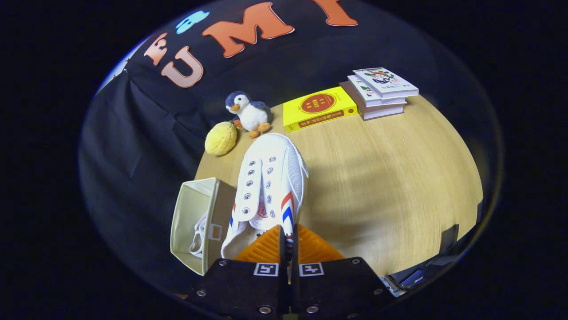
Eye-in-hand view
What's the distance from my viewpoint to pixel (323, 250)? 90 mm
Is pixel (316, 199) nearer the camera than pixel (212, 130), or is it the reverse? pixel (316, 199)
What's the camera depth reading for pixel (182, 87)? 609 mm
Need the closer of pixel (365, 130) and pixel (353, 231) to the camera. pixel (353, 231)
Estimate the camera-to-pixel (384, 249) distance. 206 mm
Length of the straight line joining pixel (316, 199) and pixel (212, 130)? 531 mm
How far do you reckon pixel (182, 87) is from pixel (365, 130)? 1051 mm
